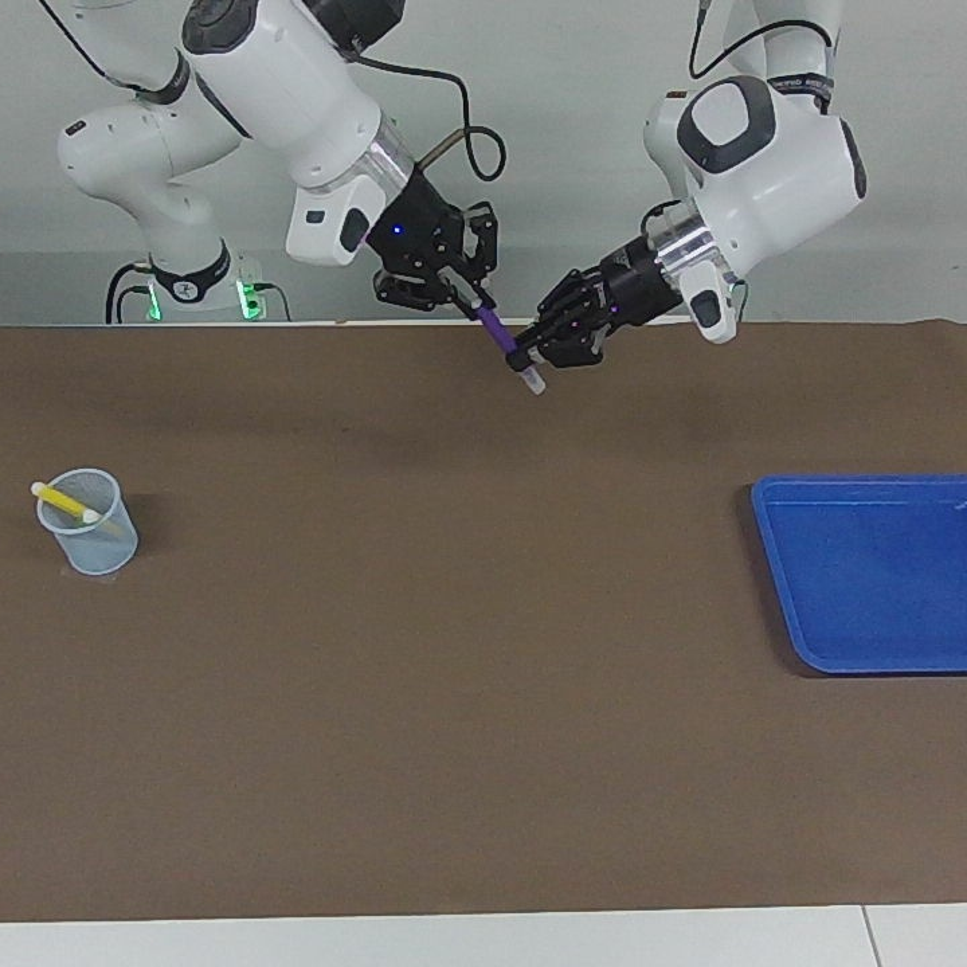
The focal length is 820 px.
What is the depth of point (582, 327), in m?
0.784
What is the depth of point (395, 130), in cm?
64.1
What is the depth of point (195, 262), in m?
1.254
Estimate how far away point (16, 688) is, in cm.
90.4
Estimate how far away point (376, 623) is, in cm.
95.9
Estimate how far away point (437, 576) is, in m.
0.997
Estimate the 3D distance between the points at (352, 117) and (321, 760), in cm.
62.1
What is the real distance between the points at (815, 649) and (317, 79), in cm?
77.4
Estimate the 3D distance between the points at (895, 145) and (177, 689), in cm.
177.3
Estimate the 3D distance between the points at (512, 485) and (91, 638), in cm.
53.7
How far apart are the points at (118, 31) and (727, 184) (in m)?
0.740
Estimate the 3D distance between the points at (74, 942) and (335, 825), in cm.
25.5
